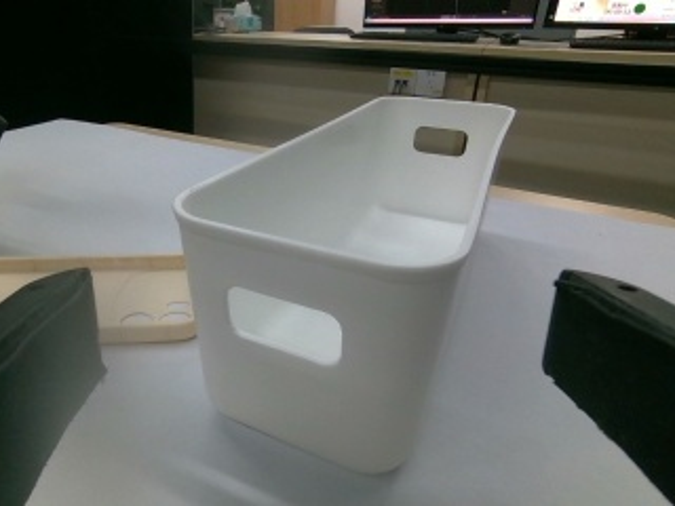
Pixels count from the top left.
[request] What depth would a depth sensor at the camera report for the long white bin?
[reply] The camera is 0.310 meters from the long white bin.
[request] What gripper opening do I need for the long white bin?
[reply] I'd estimate 0.089 meters.
